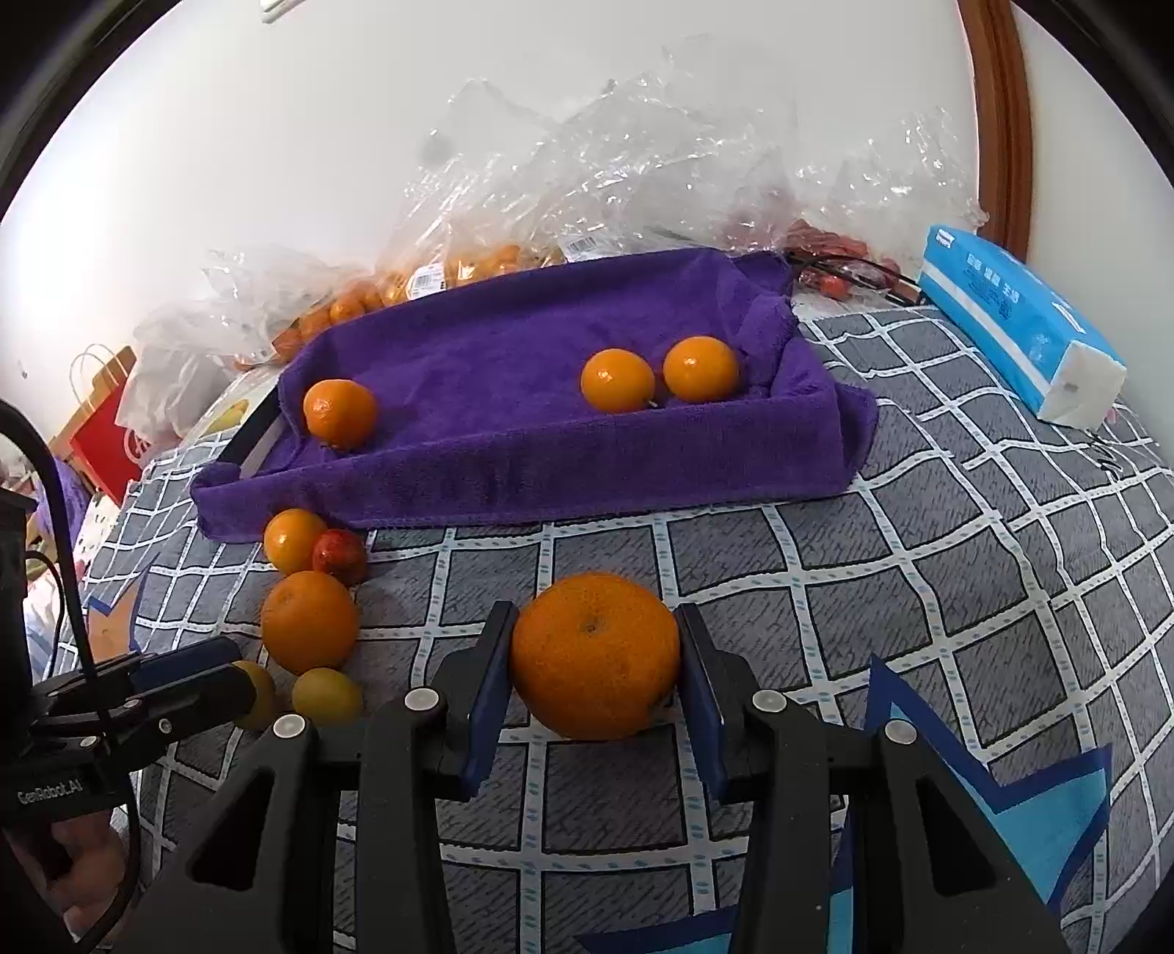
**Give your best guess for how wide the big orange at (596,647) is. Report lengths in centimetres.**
3.8

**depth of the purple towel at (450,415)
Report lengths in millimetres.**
237

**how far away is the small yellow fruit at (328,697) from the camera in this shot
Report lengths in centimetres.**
11.8

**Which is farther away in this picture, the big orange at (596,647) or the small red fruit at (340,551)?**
small red fruit

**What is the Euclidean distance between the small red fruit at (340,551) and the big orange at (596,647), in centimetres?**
12.4

